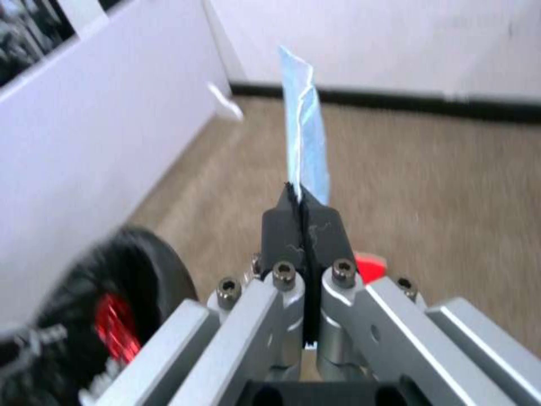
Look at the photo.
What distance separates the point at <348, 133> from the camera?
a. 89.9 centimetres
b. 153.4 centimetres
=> a. 89.9 centimetres
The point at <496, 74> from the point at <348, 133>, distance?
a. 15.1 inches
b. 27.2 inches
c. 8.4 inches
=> a. 15.1 inches
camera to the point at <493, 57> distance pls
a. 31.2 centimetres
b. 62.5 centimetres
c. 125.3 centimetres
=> b. 62.5 centimetres
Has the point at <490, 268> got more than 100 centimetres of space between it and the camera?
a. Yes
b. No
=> b. No
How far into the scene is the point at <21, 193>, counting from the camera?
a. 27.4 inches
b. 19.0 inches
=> a. 27.4 inches
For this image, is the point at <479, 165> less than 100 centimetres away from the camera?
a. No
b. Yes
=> b. Yes
